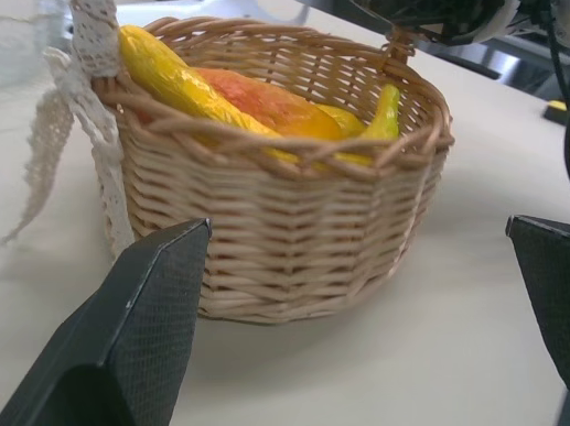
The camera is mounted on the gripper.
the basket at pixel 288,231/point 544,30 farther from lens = point 544,30
